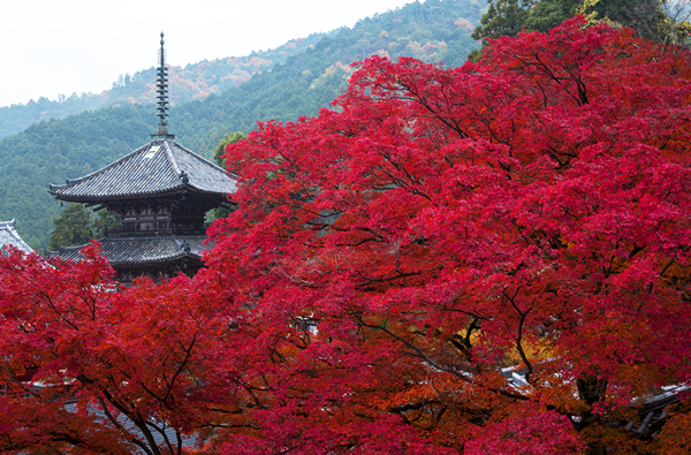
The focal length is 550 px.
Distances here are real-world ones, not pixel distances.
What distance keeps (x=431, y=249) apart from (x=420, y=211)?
883 mm

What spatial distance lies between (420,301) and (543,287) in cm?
151

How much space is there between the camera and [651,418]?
980cm

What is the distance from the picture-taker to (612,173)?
21.1ft

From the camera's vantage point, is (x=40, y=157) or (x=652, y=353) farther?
(x=40, y=157)

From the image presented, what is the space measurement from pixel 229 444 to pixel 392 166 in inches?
178

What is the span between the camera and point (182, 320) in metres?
7.31

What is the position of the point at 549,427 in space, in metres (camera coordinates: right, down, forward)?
(2.35, 2.30, 6.31)

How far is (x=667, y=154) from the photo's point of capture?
26.1 ft

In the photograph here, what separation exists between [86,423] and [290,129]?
20.8ft

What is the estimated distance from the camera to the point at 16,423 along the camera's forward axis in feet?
22.1

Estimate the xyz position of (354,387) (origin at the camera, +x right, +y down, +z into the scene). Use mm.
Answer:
(140, 2590, 8891)

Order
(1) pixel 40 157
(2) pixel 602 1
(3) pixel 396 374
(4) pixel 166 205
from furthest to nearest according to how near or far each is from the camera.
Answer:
(1) pixel 40 157
(2) pixel 602 1
(4) pixel 166 205
(3) pixel 396 374

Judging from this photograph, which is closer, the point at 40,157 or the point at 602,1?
the point at 602,1

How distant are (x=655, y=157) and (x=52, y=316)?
7.52 meters

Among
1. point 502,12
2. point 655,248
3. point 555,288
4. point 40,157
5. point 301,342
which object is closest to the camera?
point 655,248

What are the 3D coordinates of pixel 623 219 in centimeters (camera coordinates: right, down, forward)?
(292, -8, 577)

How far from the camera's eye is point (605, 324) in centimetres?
639

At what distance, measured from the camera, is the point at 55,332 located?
686 cm

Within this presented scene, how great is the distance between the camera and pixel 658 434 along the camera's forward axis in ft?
29.4

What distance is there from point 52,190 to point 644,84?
2192cm

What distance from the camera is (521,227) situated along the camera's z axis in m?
7.36

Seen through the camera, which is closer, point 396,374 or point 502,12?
point 396,374
